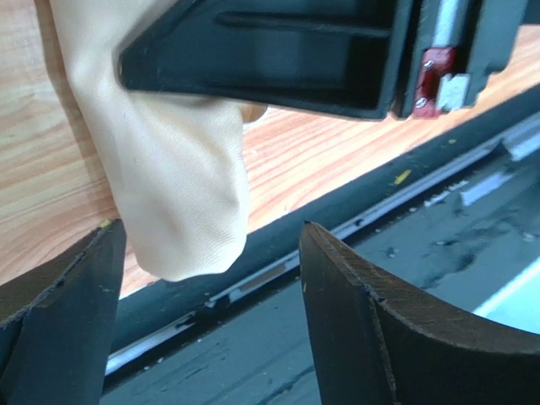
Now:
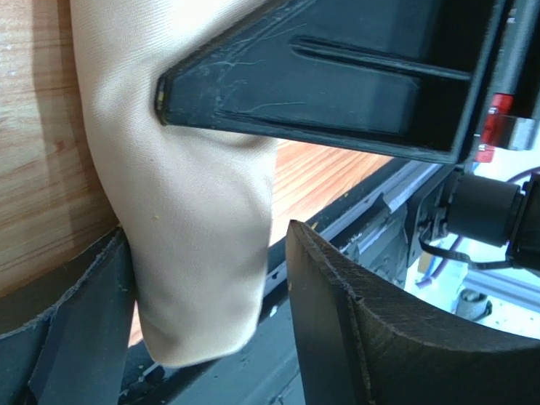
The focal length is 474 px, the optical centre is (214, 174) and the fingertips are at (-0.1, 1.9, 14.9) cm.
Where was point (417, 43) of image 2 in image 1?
[351, 1]
